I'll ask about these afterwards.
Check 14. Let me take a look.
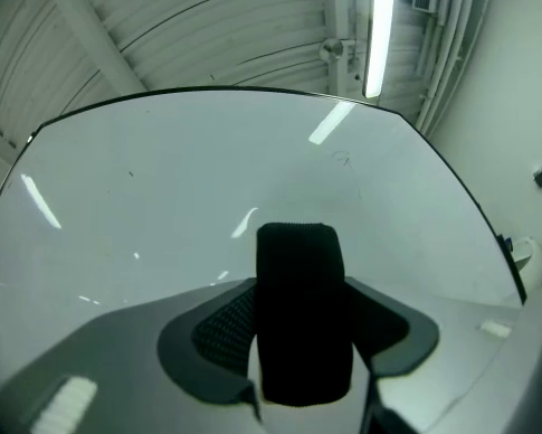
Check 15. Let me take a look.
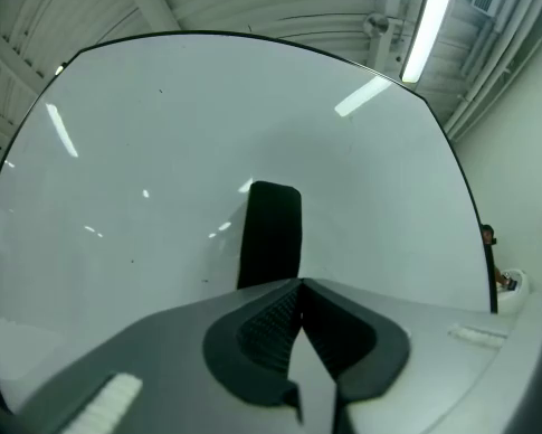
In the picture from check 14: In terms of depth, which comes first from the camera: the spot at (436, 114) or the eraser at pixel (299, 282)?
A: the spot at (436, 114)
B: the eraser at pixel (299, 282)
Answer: B
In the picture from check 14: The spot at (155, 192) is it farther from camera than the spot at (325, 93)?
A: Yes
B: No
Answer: B
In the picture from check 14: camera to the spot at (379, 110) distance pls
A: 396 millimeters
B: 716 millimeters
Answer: A
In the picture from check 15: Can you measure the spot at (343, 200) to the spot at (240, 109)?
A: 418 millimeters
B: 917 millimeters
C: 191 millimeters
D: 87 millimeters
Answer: C
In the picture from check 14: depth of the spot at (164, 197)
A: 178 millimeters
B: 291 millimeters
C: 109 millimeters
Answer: A
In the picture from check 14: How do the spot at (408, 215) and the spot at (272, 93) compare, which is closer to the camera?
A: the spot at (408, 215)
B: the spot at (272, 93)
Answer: A
